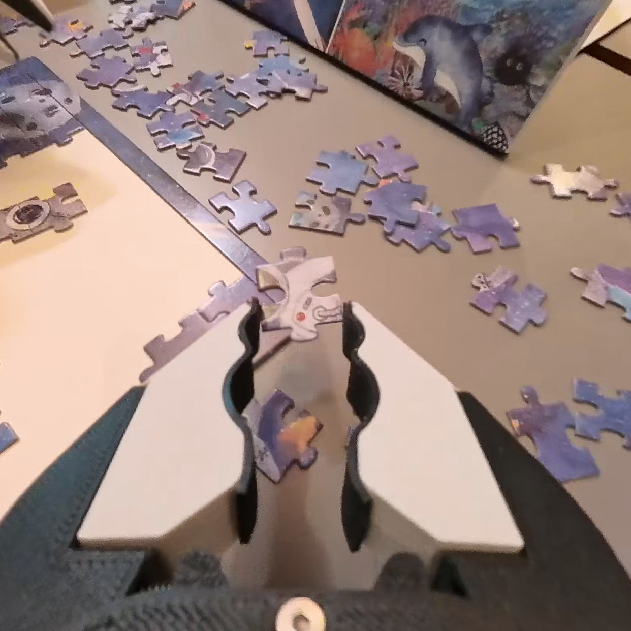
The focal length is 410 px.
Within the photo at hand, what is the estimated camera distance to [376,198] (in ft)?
0.804

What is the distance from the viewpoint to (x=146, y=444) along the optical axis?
3.00 inches

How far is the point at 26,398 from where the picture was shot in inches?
6.97

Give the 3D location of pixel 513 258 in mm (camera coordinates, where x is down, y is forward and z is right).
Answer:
(-30, 228, 107)

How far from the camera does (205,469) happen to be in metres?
0.072

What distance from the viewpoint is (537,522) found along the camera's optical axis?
65mm

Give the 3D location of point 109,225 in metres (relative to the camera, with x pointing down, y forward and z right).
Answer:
(-0.049, 0.230, -0.116)

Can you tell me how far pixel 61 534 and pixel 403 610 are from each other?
5.2 centimetres

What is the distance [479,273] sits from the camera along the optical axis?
0.722 ft

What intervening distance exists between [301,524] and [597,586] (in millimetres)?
117

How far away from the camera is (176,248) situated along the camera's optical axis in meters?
0.223

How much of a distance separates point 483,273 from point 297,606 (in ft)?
0.670

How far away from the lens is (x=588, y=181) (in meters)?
0.258

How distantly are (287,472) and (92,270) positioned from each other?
0.146 metres

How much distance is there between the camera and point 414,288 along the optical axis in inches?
8.50

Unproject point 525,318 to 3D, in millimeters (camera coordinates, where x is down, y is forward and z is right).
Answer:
(2, 207, 103)
